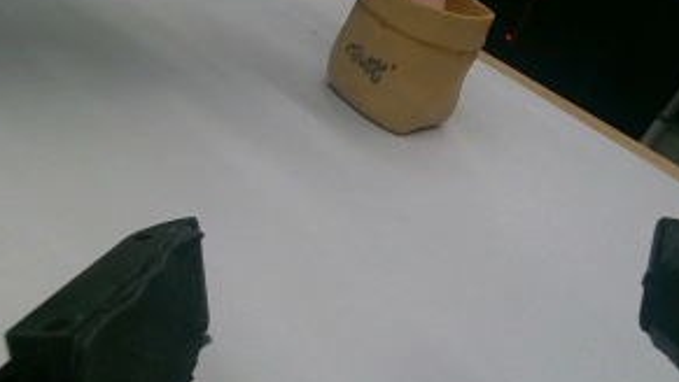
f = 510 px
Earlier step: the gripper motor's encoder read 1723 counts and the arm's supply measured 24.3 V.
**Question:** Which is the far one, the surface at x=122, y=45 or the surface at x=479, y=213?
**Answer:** the surface at x=122, y=45

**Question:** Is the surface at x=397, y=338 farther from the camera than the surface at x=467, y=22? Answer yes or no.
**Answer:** no

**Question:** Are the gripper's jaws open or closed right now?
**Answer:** Open, with a wide gap

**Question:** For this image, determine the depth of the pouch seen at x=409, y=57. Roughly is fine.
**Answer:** 11 inches

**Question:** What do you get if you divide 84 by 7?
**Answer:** Dividing 84 by 7 gives 12.

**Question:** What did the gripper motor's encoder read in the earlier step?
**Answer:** 1723 counts

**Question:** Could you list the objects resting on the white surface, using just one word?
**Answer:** Pouch

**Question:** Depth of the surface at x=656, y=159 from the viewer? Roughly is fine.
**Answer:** 18 inches

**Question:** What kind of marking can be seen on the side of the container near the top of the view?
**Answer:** Dark, curly lettering

